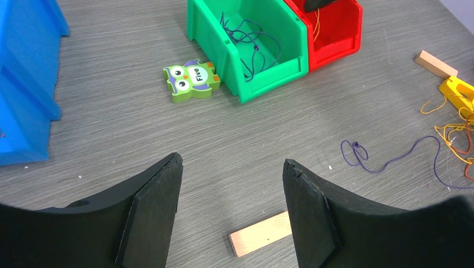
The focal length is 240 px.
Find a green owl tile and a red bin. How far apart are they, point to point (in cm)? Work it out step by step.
Green owl tile: at (193, 80), depth ~ 32.4 cm
Red bin: at (336, 44), depth ~ 37.2 cm
Offset in the image plane ~ 22.4 cm
Depth offset = 37.2 - 32.4 = 4.8 cm
Straight-line distance = sqrt(offset in the image plane**2 + depth offset**2) = sqrt(22.4**2 + 4.8**2) = 22.9 cm
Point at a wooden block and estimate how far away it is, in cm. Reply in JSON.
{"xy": [257, 235], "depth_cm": 25.9}
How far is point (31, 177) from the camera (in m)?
0.255
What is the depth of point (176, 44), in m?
0.370
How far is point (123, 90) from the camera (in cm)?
31.9
